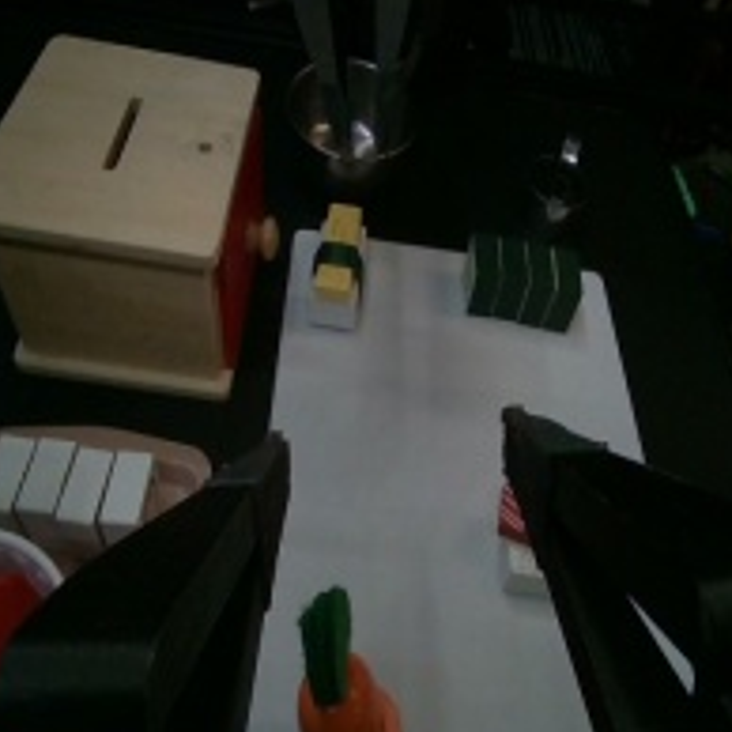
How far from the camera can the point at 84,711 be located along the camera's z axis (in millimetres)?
70

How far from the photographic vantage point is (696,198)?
0.914 m

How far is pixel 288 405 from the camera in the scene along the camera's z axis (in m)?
0.424

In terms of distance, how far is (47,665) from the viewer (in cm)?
7.1

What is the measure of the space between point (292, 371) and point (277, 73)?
0.303 metres

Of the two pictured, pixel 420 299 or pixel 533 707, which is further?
pixel 420 299

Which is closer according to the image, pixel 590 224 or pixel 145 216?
pixel 145 216

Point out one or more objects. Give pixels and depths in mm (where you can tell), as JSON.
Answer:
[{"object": "carrot", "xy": [352, 718]}, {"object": "wooden box", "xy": [130, 205], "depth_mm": 353}]

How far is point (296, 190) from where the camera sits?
0.537m

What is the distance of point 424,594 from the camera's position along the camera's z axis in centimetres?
36.7

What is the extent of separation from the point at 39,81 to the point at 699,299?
548 millimetres

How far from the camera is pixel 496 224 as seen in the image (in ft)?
1.788

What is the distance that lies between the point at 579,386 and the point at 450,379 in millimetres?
103

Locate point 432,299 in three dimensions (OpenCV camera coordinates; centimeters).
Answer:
(5.5, -4.1, 48.8)

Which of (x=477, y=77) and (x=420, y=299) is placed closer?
(x=420, y=299)

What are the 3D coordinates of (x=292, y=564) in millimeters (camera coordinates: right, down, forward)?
(-45, 92, 368)

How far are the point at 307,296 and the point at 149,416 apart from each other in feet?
0.453

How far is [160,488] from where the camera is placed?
38.2 cm
